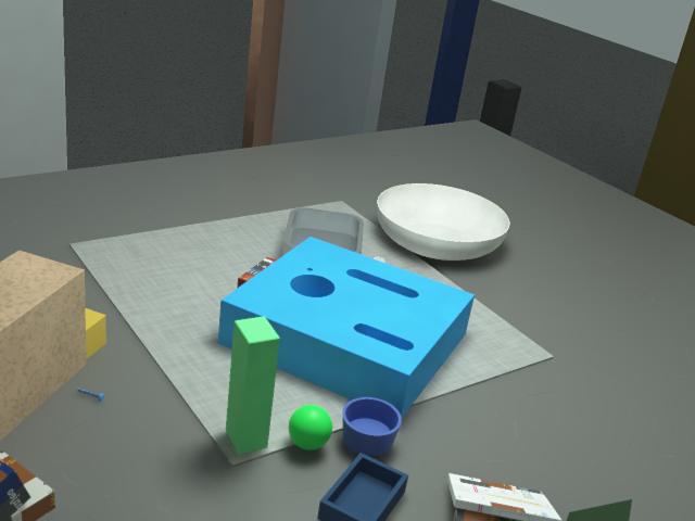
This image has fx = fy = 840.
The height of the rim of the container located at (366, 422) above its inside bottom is 0.8 inches.
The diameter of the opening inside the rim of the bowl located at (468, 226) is 7.3 inches.
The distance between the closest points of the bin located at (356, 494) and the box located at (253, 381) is 3.1 inches.
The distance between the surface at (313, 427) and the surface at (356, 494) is 2.8 inches.
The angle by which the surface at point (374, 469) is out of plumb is 2°.
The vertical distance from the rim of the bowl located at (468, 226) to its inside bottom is 1.9 inches.
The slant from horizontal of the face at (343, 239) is 1°.
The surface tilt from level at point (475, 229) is 31°.
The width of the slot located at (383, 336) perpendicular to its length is 0.8 inches.
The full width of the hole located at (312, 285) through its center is 2.0 inches.
